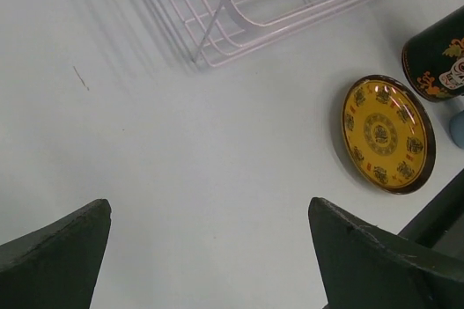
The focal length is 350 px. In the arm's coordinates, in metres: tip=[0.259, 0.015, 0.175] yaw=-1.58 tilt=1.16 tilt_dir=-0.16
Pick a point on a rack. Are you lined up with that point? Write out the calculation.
Rack: pixel (228, 3)
Where the gripper would land if lowered vertically: (146, 232)
Gap right in the picture ≈ 0.033 m
Gap up in the picture ≈ 0.154 m
Picture right, in the arm's axes = (cos(yaw), sin(yaw)) = (cos(-1.58), sin(-1.58)) = (-0.009, -1.000)
Picture up, in the arm's axes = (-sin(yaw), cos(yaw)) = (1.000, -0.009)
Move = gap right · picture right + gap up · picture up = 0.033 · (-0.009, -1.000) + 0.154 · (1.000, -0.009) = (0.154, -0.034) m
Goal = tip + move = (0.259, 0.015) + (0.154, -0.034) = (0.413, -0.019) m
Distance to move = √(0.154² + (-0.034)²) = 0.158 m
Lined up (within 0.02 m)? 0.158 ≥ 0.02, so no
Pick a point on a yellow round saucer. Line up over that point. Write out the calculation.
Yellow round saucer: pixel (388, 134)
Where the gripper would land if lowered vertically: (146, 232)
Gap right in the picture ≈ 0.299 m
Gap up in the picture ≈ 0.128 m
Picture right, in the arm's axes = (cos(yaw), sin(yaw)) = (cos(-1.58), sin(-1.58)) = (-0.009, -1.000)
Picture up, in the arm's axes = (-sin(yaw), cos(yaw)) = (1.000, -0.009)
Move = gap right · picture right + gap up · picture up = 0.299 · (-0.009, -1.000) + 0.128 · (1.000, -0.009) = (0.125, -0.300) m
Goal = tip + move = (0.259, 0.015) + (0.125, -0.300) = (0.384, -0.285) m
Distance to move = √(0.125² + (-0.300)²) = 0.325 m
Lined up already (within 0.02 m)? 0.325 ≥ 0.02, so no
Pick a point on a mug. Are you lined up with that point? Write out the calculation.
Mug: pixel (447, 59)
Where the gripper would land if lowered vertically: (146, 232)
Gap right in the picture ≈ 0.354 m
Gap up in the picture ≈ 0.215 m
Picture right, in the arm's axes = (cos(yaw), sin(yaw)) = (cos(-1.58), sin(-1.58)) = (-0.009, -1.000)
Picture up, in the arm's axes = (-sin(yaw), cos(yaw)) = (1.000, -0.009)
Move = gap right · picture right + gap up · picture up = 0.354 · (-0.009, -1.000) + 0.215 · (1.000, -0.009) = (0.212, -0.356) m
Goal = tip + move = (0.259, 0.015) + (0.212, -0.356) = (0.471, -0.341) m
Distance to move = √(0.212² + (-0.356)²) = 0.414 m
Lined up (within 0.02 m)? 0.414 ≥ 0.02, so no
